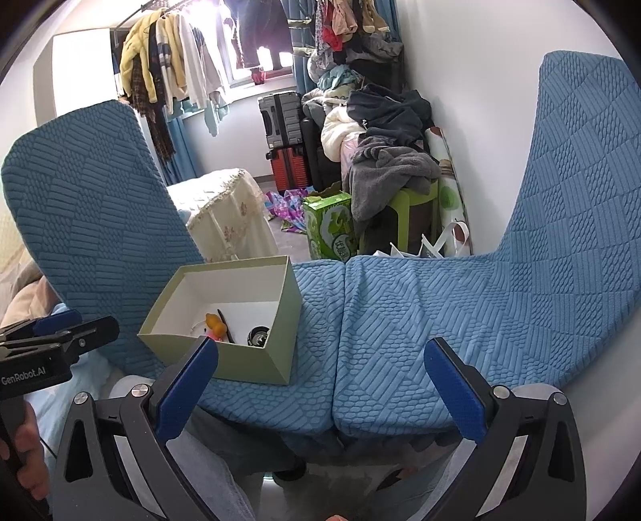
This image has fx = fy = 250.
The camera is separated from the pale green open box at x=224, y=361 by 31 cm.
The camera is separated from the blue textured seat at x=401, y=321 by 41 cm.
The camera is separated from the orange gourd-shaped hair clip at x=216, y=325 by 42 cm.
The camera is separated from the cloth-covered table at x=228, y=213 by 79 cm.
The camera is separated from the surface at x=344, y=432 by 30 cm.
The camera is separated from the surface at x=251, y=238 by 97 cm.
